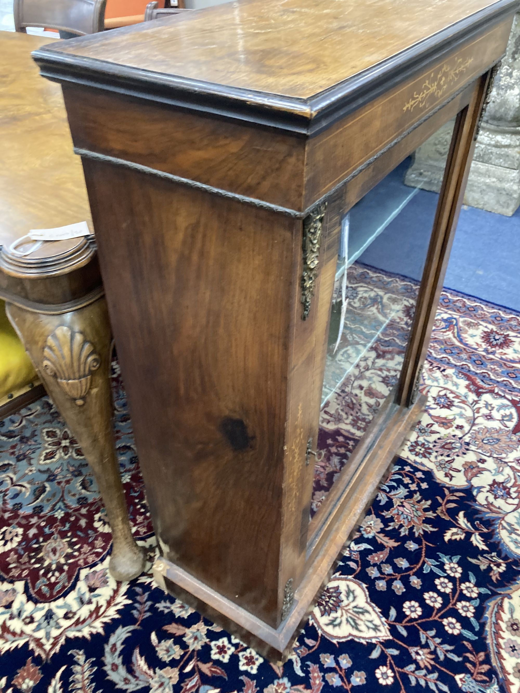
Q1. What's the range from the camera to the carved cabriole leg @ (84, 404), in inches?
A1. 52.2 inches

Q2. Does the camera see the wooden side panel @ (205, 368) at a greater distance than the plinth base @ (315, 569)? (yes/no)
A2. no

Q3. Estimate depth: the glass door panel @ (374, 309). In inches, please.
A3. 60.9 inches

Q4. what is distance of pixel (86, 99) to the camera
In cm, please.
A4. 98.9 centimetres

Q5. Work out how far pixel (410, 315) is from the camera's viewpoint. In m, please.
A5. 1.727 metres

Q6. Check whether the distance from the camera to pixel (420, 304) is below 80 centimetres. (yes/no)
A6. no

